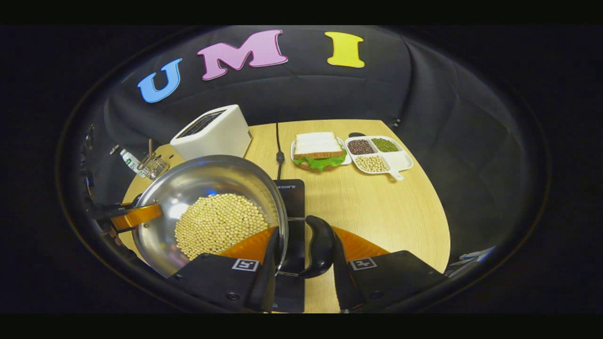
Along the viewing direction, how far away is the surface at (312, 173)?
29.0 cm.
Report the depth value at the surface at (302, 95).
50.6 cm.
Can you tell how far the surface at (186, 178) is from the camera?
18.8 cm.
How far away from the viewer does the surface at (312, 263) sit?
9.6 cm.
